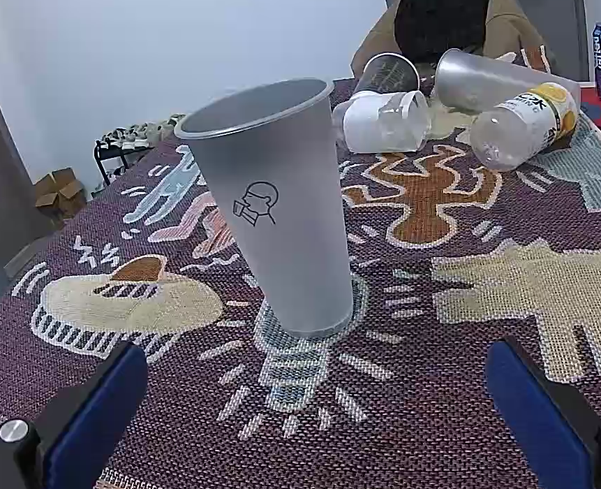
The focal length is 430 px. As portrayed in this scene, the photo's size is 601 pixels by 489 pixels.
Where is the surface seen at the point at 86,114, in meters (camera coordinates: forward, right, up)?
(2.275, -1.298, 0.764)

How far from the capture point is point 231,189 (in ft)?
0.694

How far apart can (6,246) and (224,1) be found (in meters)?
2.152

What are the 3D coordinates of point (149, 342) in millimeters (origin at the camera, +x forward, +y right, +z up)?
(313, -117, -77)

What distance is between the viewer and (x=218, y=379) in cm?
26.9

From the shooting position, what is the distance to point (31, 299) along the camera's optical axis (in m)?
0.394

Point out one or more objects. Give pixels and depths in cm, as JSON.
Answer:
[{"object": "plastic bottle", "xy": [525, 123], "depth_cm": 35.2}]

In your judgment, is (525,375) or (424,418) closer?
(525,375)

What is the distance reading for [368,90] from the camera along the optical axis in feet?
1.714

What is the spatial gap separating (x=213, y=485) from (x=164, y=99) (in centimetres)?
223.0

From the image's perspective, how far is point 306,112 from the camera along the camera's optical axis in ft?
0.624

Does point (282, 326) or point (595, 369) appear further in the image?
point (282, 326)

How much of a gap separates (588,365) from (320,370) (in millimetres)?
159

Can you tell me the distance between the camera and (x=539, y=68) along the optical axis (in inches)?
21.12

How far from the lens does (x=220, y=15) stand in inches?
70.89

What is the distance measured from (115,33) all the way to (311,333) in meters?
2.269

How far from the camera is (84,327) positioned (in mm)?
350

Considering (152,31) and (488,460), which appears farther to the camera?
(152,31)
